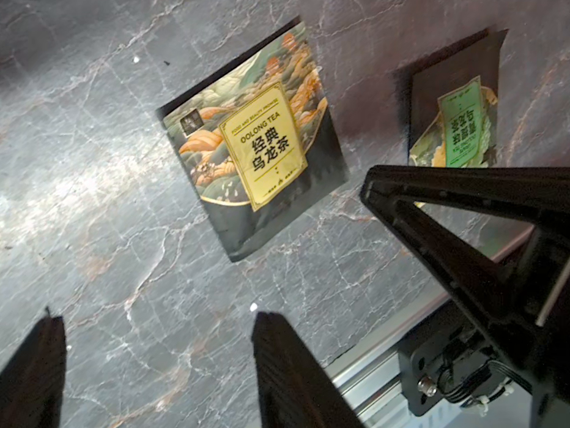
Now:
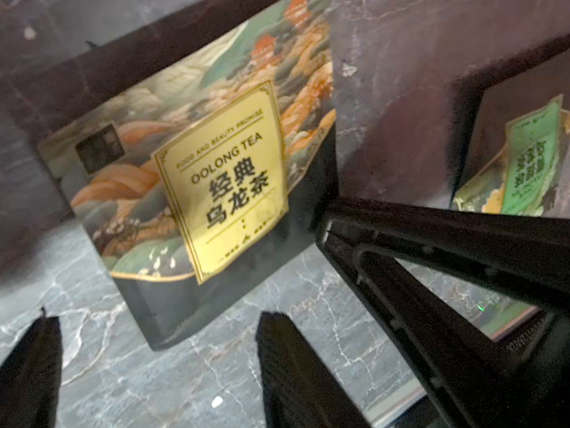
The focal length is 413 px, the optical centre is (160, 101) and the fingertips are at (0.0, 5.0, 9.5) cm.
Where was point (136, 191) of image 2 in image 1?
[211, 146]
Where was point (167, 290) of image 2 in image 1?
[234, 213]
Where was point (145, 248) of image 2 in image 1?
[219, 181]
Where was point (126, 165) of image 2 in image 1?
[205, 131]
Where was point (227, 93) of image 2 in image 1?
[255, 90]
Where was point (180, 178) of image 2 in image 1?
[234, 139]
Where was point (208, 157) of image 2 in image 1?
[249, 127]
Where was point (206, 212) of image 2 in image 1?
[252, 160]
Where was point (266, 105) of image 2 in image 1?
[279, 96]
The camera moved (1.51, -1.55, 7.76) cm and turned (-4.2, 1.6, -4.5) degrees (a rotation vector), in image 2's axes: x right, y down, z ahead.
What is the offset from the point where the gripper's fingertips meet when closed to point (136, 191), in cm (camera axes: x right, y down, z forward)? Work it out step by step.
In image 1: (211, 146)
Lens distortion: small
With the camera's turn undone = (211, 146) rotated by (4.2, -1.6, 4.5) degrees = (197, 119)
Shift in y = 119 - 191 = -72 px
Pixels from centre = 119 - 101 = 18 px
Depth = (focal length * move down - pixels from centre * move ahead) / shift = (413 * (-1.55) - 18 * 7.76) / (-72) = (-640.15 - 139.68) / (-72) = -779.83 / (-72) = 10.8 cm
Right of the camera ≈ -0.6 cm
Down from the camera ≈ 2.2 cm
From the fingertips = (right, down, depth) - fingertips = (-0.6, 2.2, 10.8) - (0.0, 5.0, 9.5) = (-0.6, -2.8, 1.3) cm
Would closing now pinch that exact spot? no
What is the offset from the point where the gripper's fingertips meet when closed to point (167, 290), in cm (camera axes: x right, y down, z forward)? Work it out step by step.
In image 1: (234, 213)
Lens distortion: small
With the camera's turn undone = (234, 213) rotated by (4.2, -1.6, 4.5) degrees = (213, 186)
Shift in y = 186 - 290 = -104 px
Pixels from centre = 186 - 101 = 85 px
Depth = (focal length * move down - pixels from centre * move ahead) / shift = (413 * (-1.55) - 85 * 7.76) / (-104) = (-640.15 - 659.6) / (-104) = -1299.75 / (-104) = 12.5 cm
Right of the camera ≈ 0.2 cm
Down from the camera ≈ 5.3 cm
From the fingertips = (right, down, depth) - fingertips = (0.2, 5.3, 12.5) - (0.0, 5.0, 9.5) = (0.2, 0.3, 3.0) cm
Would closing now pinch that exact spot? no
